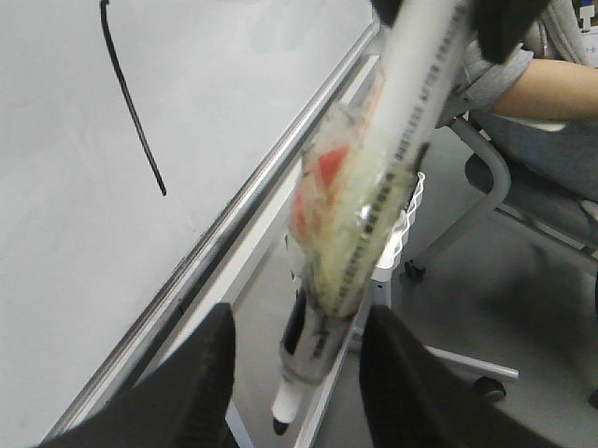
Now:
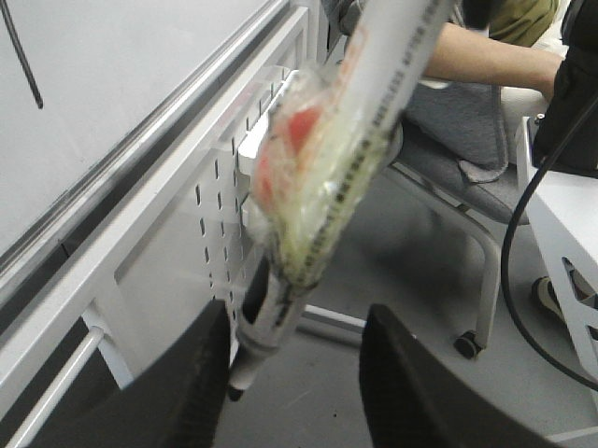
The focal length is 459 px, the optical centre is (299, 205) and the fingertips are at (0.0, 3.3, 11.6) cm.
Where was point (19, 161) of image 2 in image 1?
[150, 239]
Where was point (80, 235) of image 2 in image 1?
[195, 293]
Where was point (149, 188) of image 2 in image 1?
[246, 244]
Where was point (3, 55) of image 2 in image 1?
[135, 156]
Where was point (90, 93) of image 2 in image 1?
[199, 175]
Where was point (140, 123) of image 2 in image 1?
[238, 191]
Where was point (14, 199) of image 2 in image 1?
[147, 270]
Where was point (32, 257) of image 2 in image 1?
[160, 316]
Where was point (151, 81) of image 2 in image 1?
[245, 154]
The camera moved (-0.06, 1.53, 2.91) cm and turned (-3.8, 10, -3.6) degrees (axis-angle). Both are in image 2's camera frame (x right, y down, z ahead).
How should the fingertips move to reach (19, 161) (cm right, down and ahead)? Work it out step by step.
In image 1: (150, 239)
Lens distortion: small, but there's too little parallax to triangulate reliably
Depth by eye ≈ 20.8 cm
Right of the camera ≈ -12.5 cm
Down from the camera ≈ -2.0 cm
From the fingertips = (right, down, depth) - fingertips = (-12.5, -2.0, 20.8) - (0.0, 3.3, 11.6) = (-12.5, -5.3, 9.2) cm
Between the fingers? no
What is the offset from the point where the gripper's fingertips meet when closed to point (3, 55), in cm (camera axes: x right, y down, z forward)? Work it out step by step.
In image 1: (135, 156)
Lens distortion: small
Without the rotation = (135, 156) rotated by (3.8, -10, 3.6) degrees = (40, 106)
Disparity in y = 106 - 55 = 51 px
Pixels from centre = 106 - 205 = -99 px
Depth = (focal length · move down - pixels from centre · move ahead) / disparity = (459 · 1.53 - (-99) · 2.91) / 51 = (702.27 - (-288.09)) / 51 = 990.36 / 51 = 19.4 cm
Right of the camera = (x - centre x) · depth / focal length = (3 - 299) · 19.4 / 459 = -12.5 cm
Down from the camera = (y - centre y) · depth / focal length = (55 - 205) · 19.4 / 459 = -6.3 cm
From the fingertips = (right, down, depth) - fingertips = (-12.5, -6.3, 19.4) - (0.0, 3.3, 11.6) = (-12.5, -9.6, 7.8) cm
Between the fingers? no
